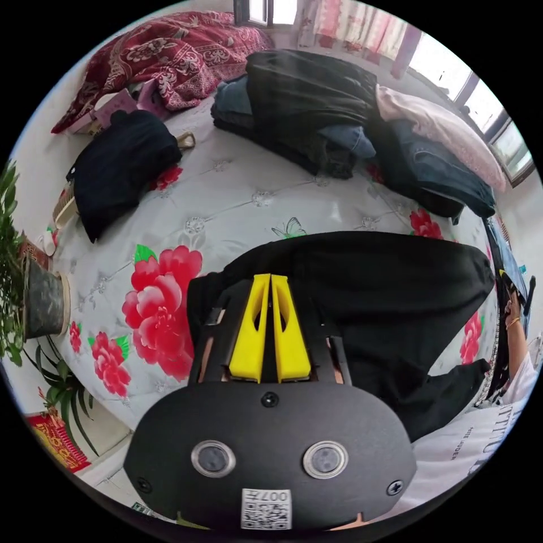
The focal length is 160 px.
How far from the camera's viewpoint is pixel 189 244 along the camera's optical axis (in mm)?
206

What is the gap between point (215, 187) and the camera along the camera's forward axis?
0.23m

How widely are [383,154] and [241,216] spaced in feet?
0.89

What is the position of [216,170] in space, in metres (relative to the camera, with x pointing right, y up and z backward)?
(-0.101, 0.185, -0.233)

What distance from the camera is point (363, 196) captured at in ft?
0.79

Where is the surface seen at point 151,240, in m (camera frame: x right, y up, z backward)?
(-0.194, 0.057, -0.204)

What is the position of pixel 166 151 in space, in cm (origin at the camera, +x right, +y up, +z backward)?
(-18.2, 21.0, -18.0)

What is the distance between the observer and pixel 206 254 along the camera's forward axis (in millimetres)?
204

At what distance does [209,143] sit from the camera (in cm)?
24.8

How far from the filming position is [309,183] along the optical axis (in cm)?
23.6

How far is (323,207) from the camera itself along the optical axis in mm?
229

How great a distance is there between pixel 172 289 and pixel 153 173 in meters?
0.22

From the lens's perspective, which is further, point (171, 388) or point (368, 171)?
point (368, 171)

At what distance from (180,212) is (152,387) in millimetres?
279

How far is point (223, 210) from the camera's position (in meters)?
0.22

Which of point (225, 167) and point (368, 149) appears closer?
point (368, 149)

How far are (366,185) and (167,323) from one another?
1.344 ft

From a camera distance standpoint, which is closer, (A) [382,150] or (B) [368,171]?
(A) [382,150]

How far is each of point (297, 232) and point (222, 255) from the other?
0.11 metres

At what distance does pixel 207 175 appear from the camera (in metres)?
0.23

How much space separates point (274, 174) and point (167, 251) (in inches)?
8.26
